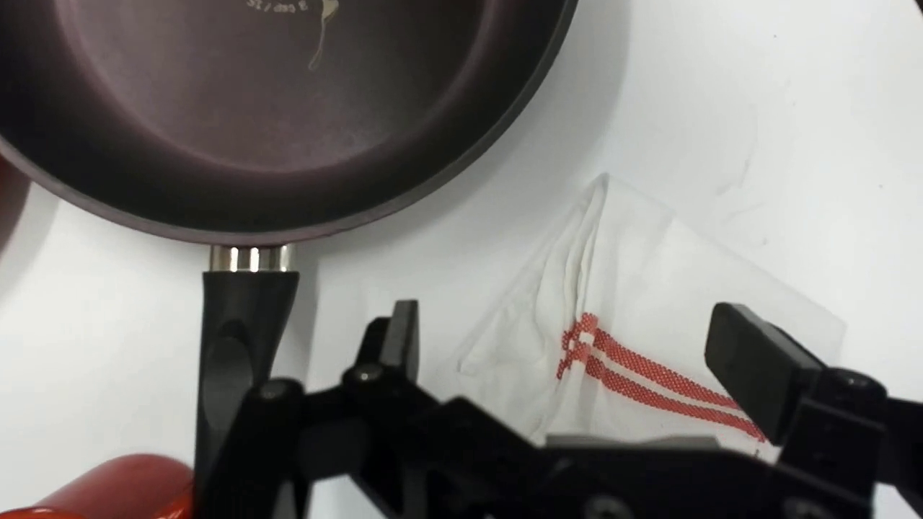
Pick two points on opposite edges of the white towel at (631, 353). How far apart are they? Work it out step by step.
Physical size ≈ 16.3 cm
Opposite edges: (517, 280), (762, 436)
Size in pixels = √((762 - 517)² + (436 - 280)²) = 290 px
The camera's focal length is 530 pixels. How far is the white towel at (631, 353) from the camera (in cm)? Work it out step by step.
Depth = focal length × physical size / size in pixels = 530 × 16.3 / 290 = 29.8 cm
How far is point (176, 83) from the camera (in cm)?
28.5
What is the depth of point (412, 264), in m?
0.30
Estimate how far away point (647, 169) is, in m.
0.30
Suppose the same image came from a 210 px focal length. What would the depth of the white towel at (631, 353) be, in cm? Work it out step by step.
Depth = focal length × physical size / size in pixels = 210 × 16.3 / 290 = 11.8 cm
